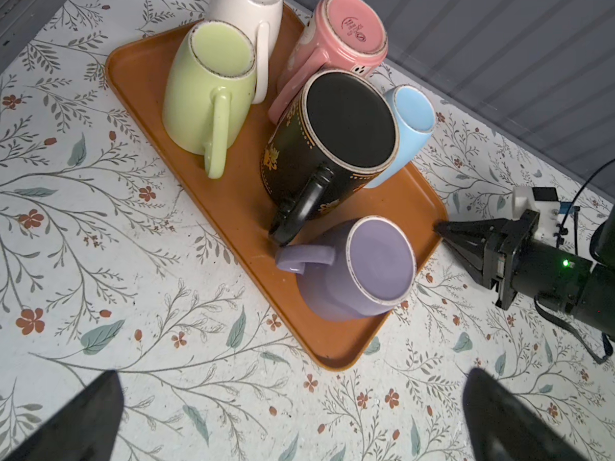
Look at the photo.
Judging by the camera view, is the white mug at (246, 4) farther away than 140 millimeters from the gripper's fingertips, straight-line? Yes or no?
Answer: yes
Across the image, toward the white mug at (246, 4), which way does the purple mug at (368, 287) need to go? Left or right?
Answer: left
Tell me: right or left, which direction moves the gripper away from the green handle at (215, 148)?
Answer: right
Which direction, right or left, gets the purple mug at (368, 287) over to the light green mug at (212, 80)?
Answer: left
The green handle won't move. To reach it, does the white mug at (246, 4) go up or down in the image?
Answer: down
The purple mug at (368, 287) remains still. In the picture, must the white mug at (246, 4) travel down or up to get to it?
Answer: down
